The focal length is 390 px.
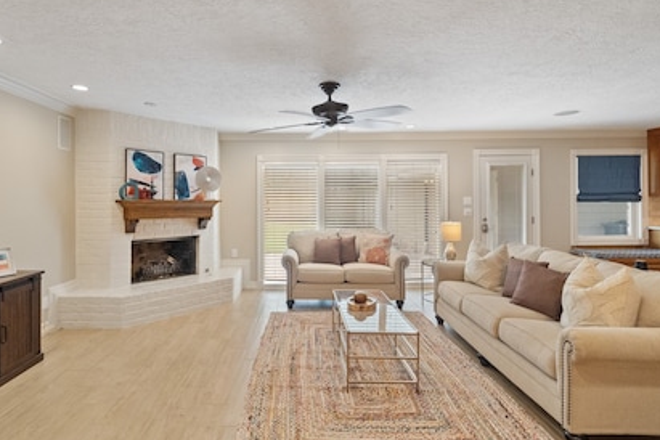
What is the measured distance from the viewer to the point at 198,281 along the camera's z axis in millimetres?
5212

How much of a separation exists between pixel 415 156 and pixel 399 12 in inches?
172

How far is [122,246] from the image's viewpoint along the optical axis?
15.4 ft

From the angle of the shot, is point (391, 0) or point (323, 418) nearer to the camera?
point (391, 0)

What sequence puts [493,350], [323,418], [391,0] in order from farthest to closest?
[493,350] → [323,418] → [391,0]

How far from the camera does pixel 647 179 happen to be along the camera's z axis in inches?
266

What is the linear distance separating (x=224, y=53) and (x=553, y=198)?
5.89 m

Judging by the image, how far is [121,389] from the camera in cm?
290

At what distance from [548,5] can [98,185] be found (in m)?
4.65

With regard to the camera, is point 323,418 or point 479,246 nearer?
point 323,418

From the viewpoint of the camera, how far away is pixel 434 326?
4591 mm

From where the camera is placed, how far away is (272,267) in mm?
6394

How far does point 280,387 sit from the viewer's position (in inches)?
118

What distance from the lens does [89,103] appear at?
414cm

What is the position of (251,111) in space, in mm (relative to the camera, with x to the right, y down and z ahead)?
(-983, -1331, 4646)

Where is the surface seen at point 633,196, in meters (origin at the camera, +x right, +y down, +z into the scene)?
(4.77, -0.41, 6.76)

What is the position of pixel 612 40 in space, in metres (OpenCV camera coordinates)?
(1.93, -1.25, 2.85)

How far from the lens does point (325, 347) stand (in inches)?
151

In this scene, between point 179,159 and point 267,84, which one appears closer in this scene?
point 267,84

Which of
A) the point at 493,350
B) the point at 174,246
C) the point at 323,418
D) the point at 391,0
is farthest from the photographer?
the point at 174,246

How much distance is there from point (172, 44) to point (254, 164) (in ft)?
12.2

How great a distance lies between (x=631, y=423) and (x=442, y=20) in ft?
8.26

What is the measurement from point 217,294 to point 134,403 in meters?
2.64
